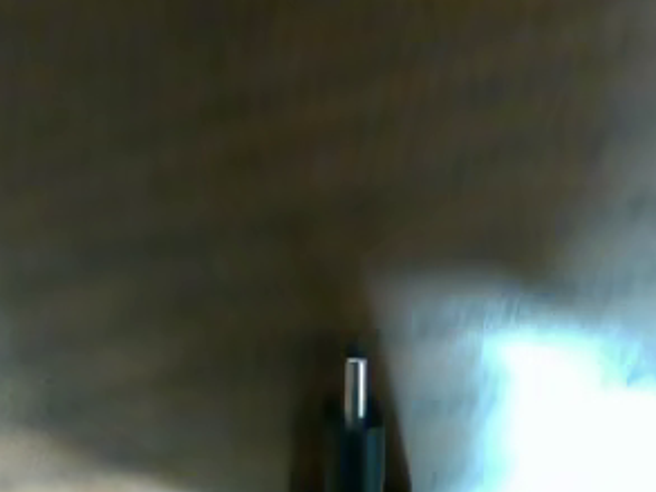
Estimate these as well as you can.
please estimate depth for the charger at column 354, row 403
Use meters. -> ~0.084 meters
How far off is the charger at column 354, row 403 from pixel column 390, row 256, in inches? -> ~0.7 inches
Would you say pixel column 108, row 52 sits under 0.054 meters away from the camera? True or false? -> false
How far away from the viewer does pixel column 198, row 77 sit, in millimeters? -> ~73 millimeters
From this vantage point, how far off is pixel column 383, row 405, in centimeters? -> ~8.6 centimeters
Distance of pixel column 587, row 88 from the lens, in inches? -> ~2.8 inches
